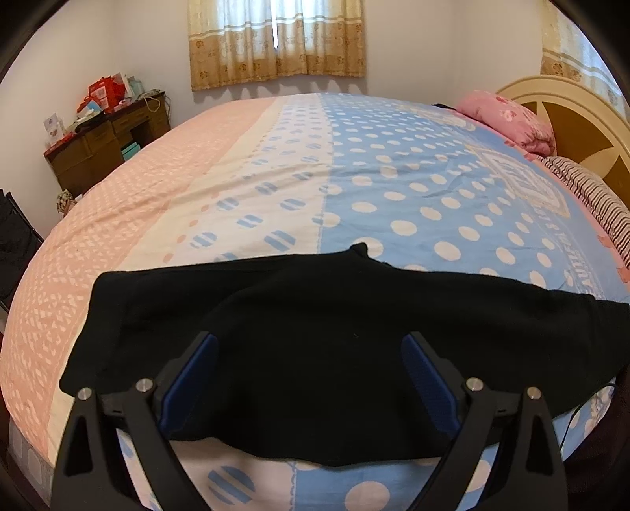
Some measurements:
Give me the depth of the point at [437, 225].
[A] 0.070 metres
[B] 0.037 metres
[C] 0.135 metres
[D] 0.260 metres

D

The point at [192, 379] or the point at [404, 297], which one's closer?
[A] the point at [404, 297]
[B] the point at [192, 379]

B

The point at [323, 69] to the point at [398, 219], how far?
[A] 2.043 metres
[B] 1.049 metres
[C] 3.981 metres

A

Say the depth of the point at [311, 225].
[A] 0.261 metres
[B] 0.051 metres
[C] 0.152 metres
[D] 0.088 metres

A

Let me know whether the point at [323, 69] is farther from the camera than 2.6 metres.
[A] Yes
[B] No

B

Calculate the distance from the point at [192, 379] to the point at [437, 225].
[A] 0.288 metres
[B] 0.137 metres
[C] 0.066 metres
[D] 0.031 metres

A

